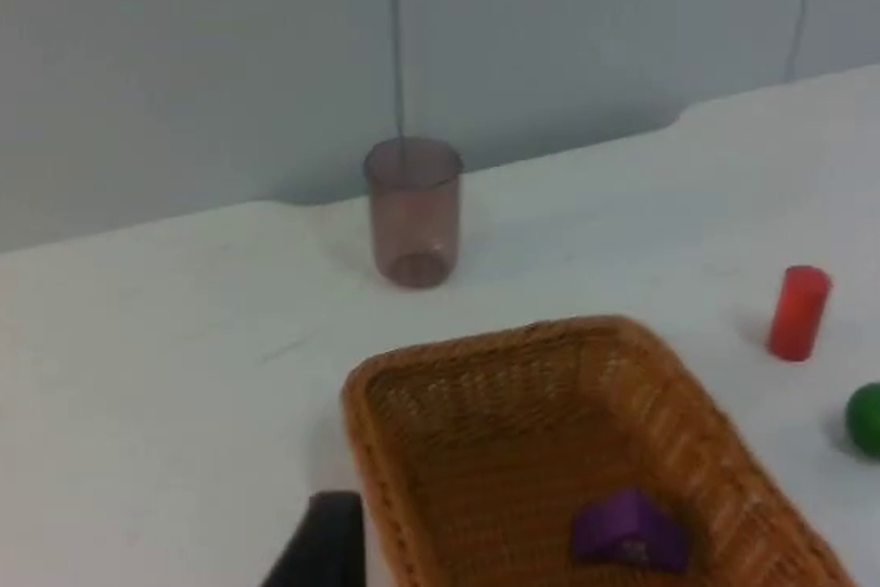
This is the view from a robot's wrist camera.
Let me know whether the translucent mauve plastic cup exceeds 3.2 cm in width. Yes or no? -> Yes.
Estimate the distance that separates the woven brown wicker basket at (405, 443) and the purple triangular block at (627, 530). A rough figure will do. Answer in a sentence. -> The woven brown wicker basket and the purple triangular block sit about 14 cm from each other.
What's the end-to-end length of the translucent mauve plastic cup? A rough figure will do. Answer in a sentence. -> At its longest, the translucent mauve plastic cup measures roughly 11 cm.
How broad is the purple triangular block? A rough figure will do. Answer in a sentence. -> The purple triangular block has a width of 4 cm.
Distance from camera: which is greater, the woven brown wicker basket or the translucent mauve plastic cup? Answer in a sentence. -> Out of the woven brown wicker basket and the translucent mauve plastic cup, the one further from the camera is the translucent mauve plastic cup.
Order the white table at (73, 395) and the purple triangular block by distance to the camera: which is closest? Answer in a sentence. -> Between the white table and the purple triangular block, the one more in the foreground is the purple triangular block.
